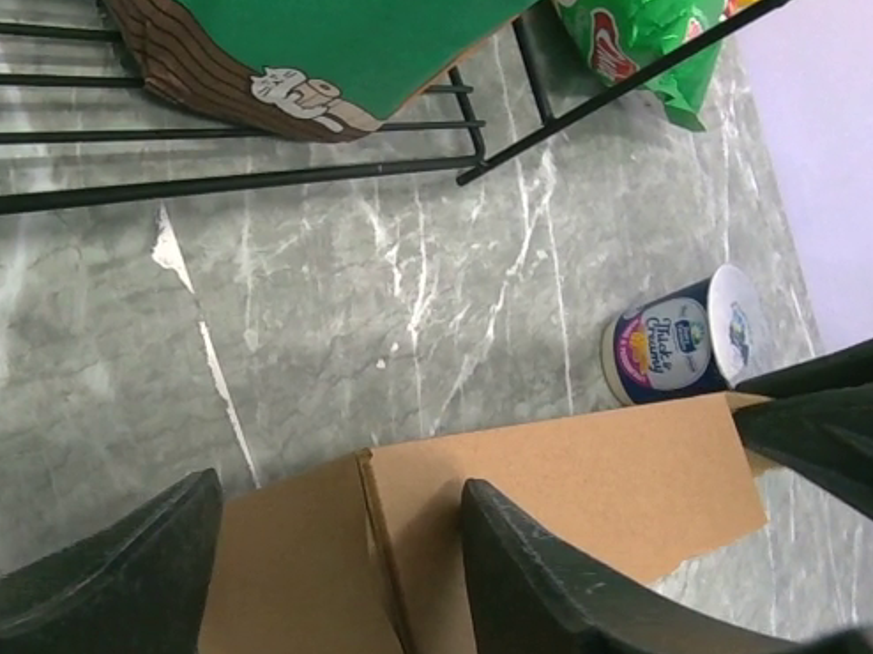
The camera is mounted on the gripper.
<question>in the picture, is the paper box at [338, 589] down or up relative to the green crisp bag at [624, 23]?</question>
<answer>down</answer>
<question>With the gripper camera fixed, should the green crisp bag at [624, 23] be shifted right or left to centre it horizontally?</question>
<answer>left</answer>
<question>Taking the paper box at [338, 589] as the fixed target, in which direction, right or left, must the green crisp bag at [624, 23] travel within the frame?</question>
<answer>left</answer>
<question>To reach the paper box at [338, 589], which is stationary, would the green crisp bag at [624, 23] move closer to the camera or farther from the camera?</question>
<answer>closer</answer>
